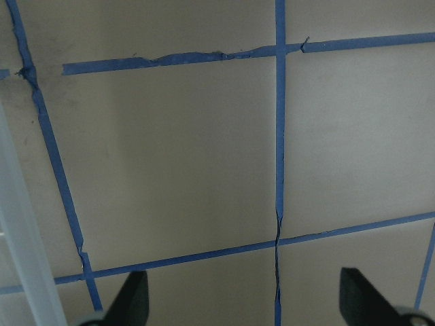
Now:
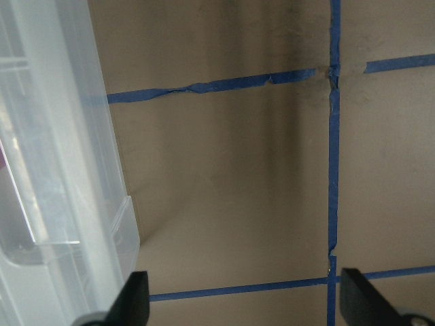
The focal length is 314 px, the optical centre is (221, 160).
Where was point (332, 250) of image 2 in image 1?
[81, 248]
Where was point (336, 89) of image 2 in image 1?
[36, 90]
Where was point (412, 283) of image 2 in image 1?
[171, 273]
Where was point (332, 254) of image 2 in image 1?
[81, 251]
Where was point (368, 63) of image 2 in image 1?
[64, 65]
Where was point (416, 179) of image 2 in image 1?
[146, 177]
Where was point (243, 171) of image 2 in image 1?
out of view
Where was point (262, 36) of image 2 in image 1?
out of view
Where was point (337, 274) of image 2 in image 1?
[94, 270]
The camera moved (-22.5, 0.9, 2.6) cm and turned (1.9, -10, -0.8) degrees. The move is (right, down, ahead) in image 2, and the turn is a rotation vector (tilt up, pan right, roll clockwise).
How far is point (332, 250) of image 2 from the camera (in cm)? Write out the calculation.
Match in image 1: (81, 248)
Lens distortion: small
Without the rotation = (81, 248) rotated by (-1.9, 10, 0.8) degrees = (140, 252)
Shift in x = 140 - 332 = -192 px
Pixels from centre = 140 - 221 = -81 px
Depth = (focal length · move right - pixels from centre · move ahead) / shift = (314 · (-22.5) - (-81) · 2.6) / (-192) = (-7065 - (-210.6)) / (-192) = -6854.4 / (-192) = 35.7 cm
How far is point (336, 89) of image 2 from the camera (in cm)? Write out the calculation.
Match in image 1: (36, 90)
Lens distortion: small
Without the rotation = (36, 90) rotated by (-1.9, 10, 0.8) degrees = (105, 104)
Shift in x = 105 - 336 = -231 px
Pixels from centre = 105 - 221 = -116 px
Depth = (focal length · move right - pixels from centre · move ahead) / shift = (314 · (-22.5) - (-116) · 2.6) / (-231) = (-7065 - (-301.6)) / (-231) = -6763.4 / (-231) = 29.3 cm
